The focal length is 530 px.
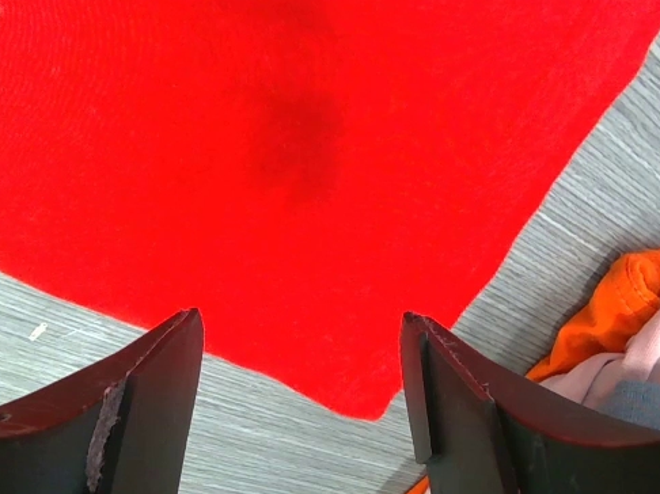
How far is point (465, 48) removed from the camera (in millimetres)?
168

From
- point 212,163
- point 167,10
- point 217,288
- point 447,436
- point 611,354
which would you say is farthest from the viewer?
point 611,354

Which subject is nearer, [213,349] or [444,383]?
[444,383]

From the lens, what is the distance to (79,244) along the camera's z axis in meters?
0.17

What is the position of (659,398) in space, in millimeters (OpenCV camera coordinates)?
(116, 54, 189)

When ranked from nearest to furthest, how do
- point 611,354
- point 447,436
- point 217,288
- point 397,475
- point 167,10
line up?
1. point 447,436
2. point 167,10
3. point 217,288
4. point 611,354
5. point 397,475

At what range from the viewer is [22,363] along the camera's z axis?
184 mm

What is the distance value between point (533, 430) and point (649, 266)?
178 millimetres

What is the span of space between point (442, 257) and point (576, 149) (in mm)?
61

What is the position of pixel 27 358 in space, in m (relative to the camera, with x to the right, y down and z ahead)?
(-0.108, 0.040, 0.184)

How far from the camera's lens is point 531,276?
22.0cm

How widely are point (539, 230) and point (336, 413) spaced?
4.49 inches

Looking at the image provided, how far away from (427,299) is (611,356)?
7.7 cm

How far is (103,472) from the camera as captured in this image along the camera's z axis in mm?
79

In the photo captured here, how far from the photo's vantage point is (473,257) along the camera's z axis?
0.21 meters

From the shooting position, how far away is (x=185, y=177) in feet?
0.55

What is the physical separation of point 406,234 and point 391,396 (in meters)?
0.08

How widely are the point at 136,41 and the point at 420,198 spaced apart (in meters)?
0.10

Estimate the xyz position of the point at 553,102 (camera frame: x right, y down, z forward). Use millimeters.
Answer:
(76, -49, 184)

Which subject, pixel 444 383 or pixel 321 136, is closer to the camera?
pixel 444 383

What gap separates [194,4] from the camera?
0.476 ft

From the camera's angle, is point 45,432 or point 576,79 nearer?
point 45,432

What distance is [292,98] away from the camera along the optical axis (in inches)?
6.44
